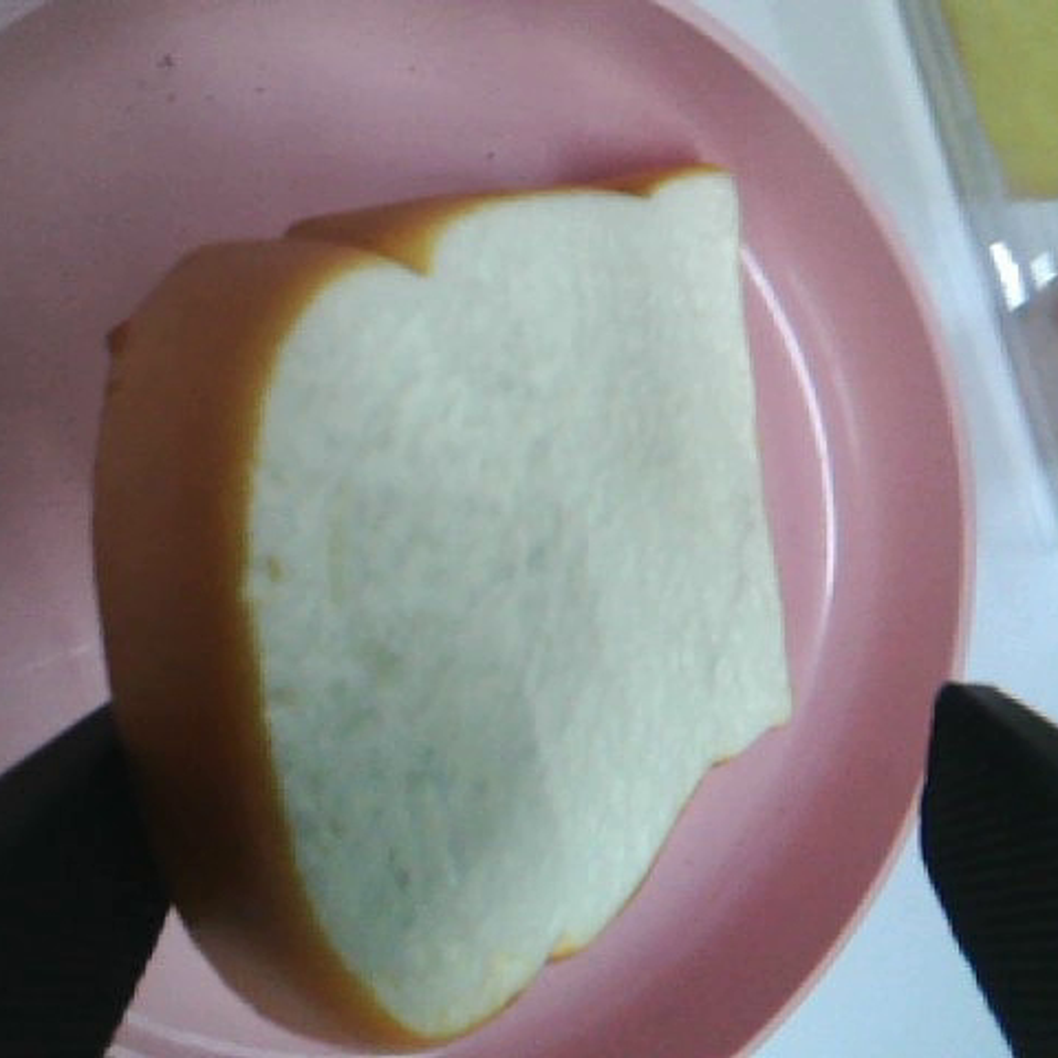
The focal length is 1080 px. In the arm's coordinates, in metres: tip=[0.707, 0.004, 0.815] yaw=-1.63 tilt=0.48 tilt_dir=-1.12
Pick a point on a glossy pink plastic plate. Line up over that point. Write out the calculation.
Glossy pink plastic plate: at (76, 142)
Where the gripper would land: (356, 603)
Offset right in the image ≈ -0.042 m
Offset up in the image ≈ 0.074 m
Image right, in the arm's axes = (cos(yaw), sin(yaw)) = (cos(-1.63), sin(-1.63)) = (-0.059, -0.998)
Image up, in the arm's axes = (-sin(yaw), cos(yaw)) = (0.998, -0.059)
Move = offset right * image right + offset up * image up = -0.042 * (-0.059, -0.998) + 0.074 * (0.998, -0.059) = (0.076, 0.038) m
New position = tip + move = (0.707, 0.004) + (0.076, 0.038) = (0.783, 0.042) m
Length of the move = sqrt(0.076^2 + 0.038^2) = 0.085 m
Already lined up (within 0.02 m)? 0.085 >= 0.02, so no
